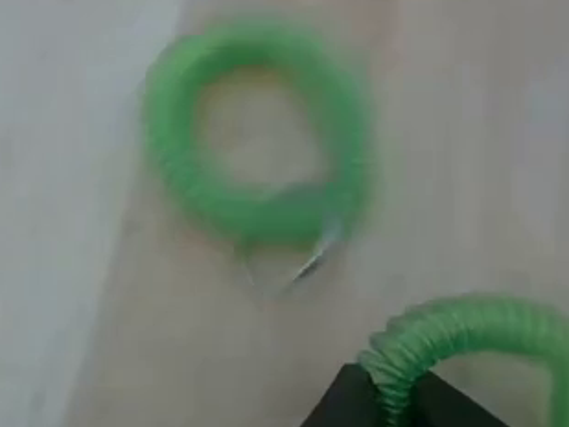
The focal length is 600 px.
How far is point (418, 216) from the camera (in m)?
0.123
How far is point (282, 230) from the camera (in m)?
0.119
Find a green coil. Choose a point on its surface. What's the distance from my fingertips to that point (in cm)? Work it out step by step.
Where the fingertips would meet: at (382, 388), depth ≈ 11.0 cm
Green coil: at (288, 219), depth ≈ 11.9 cm
Ahead = object depth - fingertip depth = 11.9 - 11.0 = 0.9 cm
Right of the fingertips ≈ -1.8 cm
Down from the fingertips ≈ -3.2 cm
Total distance = √(ahead² + right² + down²) = √(0.9² + (-1.8)² + (-3.2)²) = 3.8 cm
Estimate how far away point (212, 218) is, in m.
0.120
